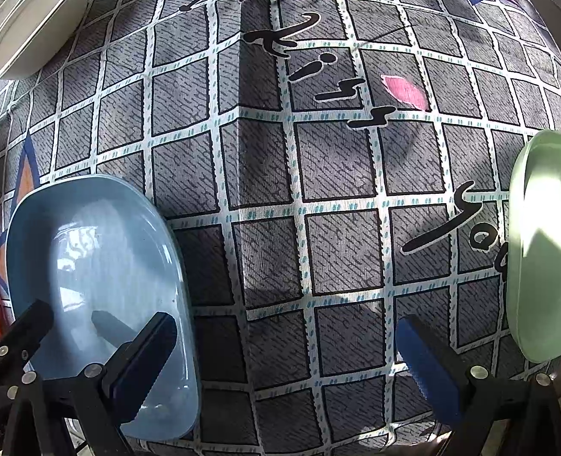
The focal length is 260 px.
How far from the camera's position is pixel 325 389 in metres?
0.114

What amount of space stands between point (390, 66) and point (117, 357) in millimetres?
175

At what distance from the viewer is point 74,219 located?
0.116 meters

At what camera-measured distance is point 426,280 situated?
0.114m

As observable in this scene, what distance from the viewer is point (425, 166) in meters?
0.113

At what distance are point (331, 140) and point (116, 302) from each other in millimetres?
136

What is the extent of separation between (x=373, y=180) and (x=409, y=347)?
2.89 inches

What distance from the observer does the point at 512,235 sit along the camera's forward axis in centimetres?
10.9

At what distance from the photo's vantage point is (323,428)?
0.109 m

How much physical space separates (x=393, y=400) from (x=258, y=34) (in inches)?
7.98

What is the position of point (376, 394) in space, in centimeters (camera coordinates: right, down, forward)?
(5.0, 8.7, 11.3)

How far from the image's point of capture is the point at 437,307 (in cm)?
11.3

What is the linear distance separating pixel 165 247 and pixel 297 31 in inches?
4.98

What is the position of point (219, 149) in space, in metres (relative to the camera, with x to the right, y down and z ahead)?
(-0.026, -0.033, 0.108)

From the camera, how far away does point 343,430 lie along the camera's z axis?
0.359ft

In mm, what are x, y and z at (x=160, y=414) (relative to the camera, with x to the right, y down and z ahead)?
(-66, 99, 105)

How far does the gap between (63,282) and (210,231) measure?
10.7cm

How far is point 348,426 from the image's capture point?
11.0cm
